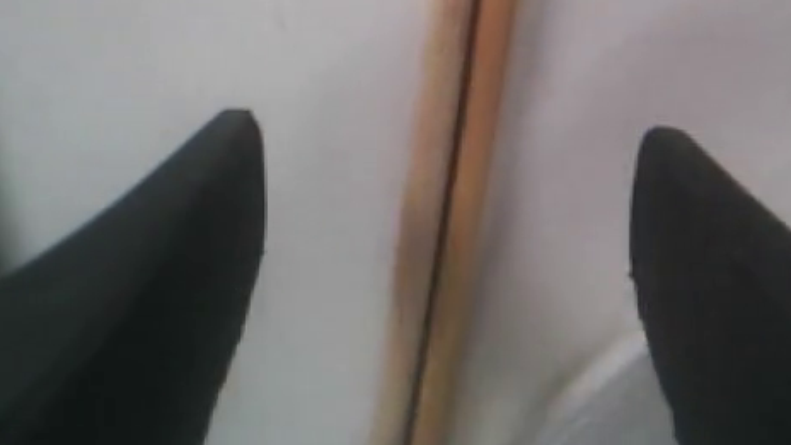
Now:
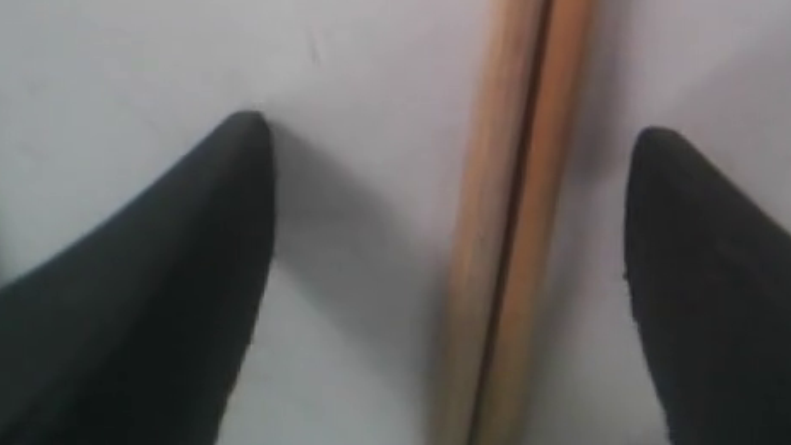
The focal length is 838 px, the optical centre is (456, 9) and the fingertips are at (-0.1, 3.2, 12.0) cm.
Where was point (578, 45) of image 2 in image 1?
[508, 14]
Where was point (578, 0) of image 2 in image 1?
out of view
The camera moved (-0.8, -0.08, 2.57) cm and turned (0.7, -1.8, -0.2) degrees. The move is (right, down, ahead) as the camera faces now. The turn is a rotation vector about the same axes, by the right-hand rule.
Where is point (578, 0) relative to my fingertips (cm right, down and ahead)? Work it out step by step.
Match in image 1: out of view, so can't triangulate
Depth by eye ≈ 12.1 cm
Right of the camera = (x − centre x) × depth ÷ focal length = (578 − 456) × 12.1 ÷ 838 = 1.8 cm
Down from the camera = (y − centre y) × depth ÷ focal length = (0 − 9) × 12.1 ÷ 838 = -0.1 cm
From the fingertips = (right, down, depth) − fingertips = (1.8, -0.1, 12.1) − (-0.1, 3.2, 12.0) = (1.9, -3.3, 0.1) cm
Between the fingers? no
